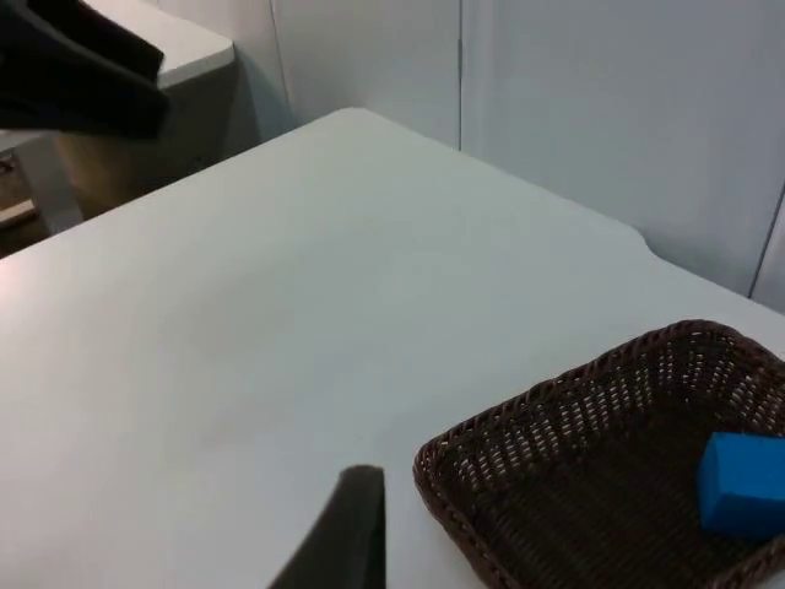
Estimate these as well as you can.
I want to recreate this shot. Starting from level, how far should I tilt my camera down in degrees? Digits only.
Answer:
39
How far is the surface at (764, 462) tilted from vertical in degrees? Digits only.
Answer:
87
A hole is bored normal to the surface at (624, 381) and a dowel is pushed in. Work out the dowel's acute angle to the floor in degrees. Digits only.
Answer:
16
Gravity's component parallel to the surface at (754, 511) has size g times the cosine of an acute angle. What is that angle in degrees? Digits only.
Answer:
1
